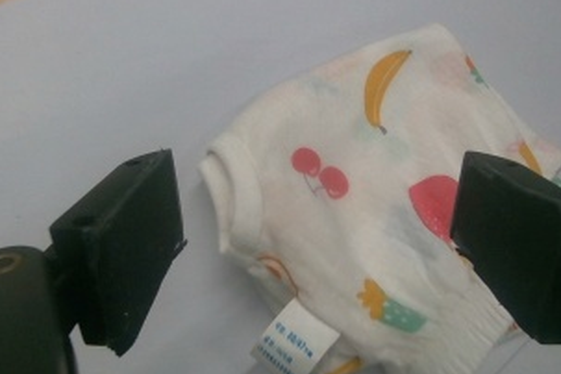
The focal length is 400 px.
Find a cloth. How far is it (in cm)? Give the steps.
Location: (360, 215)
Opposite edges: (274, 90), (503, 334)
Size in pixels = sqrt((503 - 274)**2 + (334 - 90)**2) = 335 px
True size ~ 13.6 cm
Depth = focal length * true size / size in pixels = 400 * 13.6 / 335 = 16.2 cm
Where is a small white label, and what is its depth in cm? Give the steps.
Location: (295, 343)
Opposite edges: (273, 371), (315, 318)
Size in pixels = sqrt((315 - 273)**2 + (371 - 318)**2) = 68 px
True size ~ 2.3 cm
Depth = focal length * true size / size in pixels = 400 * 2.3 / 68 = 13.5 cm
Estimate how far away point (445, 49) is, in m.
0.206
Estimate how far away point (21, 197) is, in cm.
17.7
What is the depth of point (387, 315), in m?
0.142
